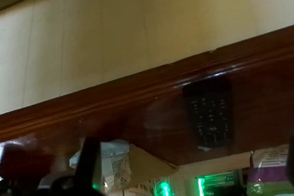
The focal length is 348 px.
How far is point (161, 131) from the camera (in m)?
0.517
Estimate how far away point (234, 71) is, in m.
0.401
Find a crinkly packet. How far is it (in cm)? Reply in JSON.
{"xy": [116, 159], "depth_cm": 49.8}
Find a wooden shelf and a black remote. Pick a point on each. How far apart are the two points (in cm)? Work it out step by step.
Wooden shelf: pixel (134, 121), depth ≈ 48.7 cm
Black remote: pixel (209, 115), depth ≈ 45.1 cm
Difference in the image plane ≈ 9.8 cm
Depth difference = 48.7 − 45.1 = 3.6 cm
Straight-line distance = √(difference in the image plane² + depth difference²) = √(9.8² + 3.6²) = 10.4 cm
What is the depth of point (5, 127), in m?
0.502
